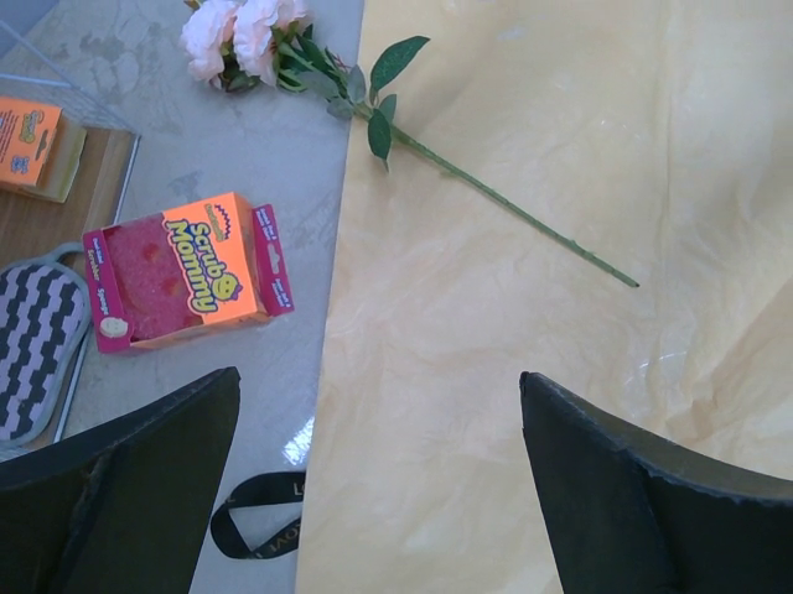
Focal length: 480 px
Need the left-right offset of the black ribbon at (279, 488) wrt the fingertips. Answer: 9.3 centimetres left
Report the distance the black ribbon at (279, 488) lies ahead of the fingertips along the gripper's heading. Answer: 6.6 centimetres
